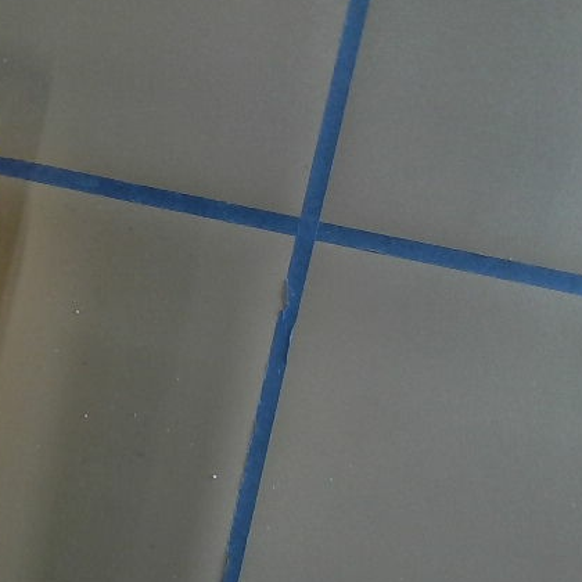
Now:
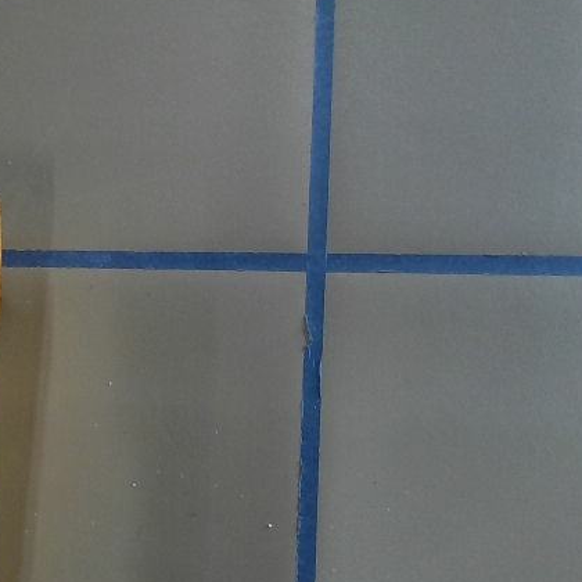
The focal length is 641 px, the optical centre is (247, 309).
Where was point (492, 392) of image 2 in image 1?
[451, 386]
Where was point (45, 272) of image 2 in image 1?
[26, 184]
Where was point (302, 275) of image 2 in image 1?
[291, 238]
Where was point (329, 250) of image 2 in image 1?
[322, 218]
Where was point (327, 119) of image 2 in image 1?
[346, 84]
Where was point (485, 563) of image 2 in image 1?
[411, 543]
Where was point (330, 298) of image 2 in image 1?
[314, 267]
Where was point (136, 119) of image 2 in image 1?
[148, 42]
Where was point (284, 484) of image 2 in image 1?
[235, 439]
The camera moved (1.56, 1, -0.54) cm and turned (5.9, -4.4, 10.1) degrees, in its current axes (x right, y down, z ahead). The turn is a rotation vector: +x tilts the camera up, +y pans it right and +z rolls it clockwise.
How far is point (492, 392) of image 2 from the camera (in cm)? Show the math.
Same point in image 1: (451, 386)
Lens distortion: small
Without the rotation = (451, 386) rotated by (-5.9, 4.4, -10.1) degrees = (527, 414)
Disparity in x = 527 - 492 = 35 px
Pixels from centre = 527 - 247 = 280 px
Depth = (focal length · move right - pixels from centre · move ahead) / disparity = (641 · 1.56 - 280 · (-0.54)) / 35 = (999.96 - (-151.2)) / 35 = 1151.16 / 35 = 32.9 cm
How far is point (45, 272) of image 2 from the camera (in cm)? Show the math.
Same point in image 1: (26, 184)
Lens distortion: small
Without the rotation = (26, 184) rotated by (-5.9, 4.4, -10.1) degrees = (70, 288)
Disparity in x = 70 - 45 = 25 px
Pixels from centre = 70 - 247 = -177 px
Depth = (focal length · move right - pixels from centre · move ahead) / disparity = (641 · 1.56 - (-177) · (-0.54)) / 25 = (999.96 - 95.58) / 25 = 904.38 / 25 = 36.2 cm
